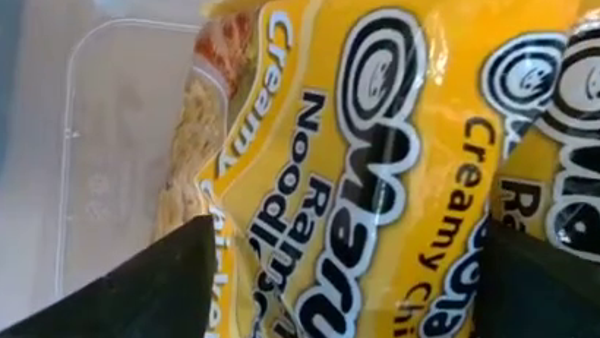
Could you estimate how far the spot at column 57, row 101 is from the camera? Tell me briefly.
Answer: It's roughly 15.6 centimetres from the lens.
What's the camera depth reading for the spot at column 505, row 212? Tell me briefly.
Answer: I'd say 9.2 centimetres.
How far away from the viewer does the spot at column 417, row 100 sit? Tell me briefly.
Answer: About 7.0 centimetres.
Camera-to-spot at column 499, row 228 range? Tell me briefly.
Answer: Depth: 9.6 centimetres.
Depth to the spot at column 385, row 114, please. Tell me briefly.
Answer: Approximately 7.3 centimetres.
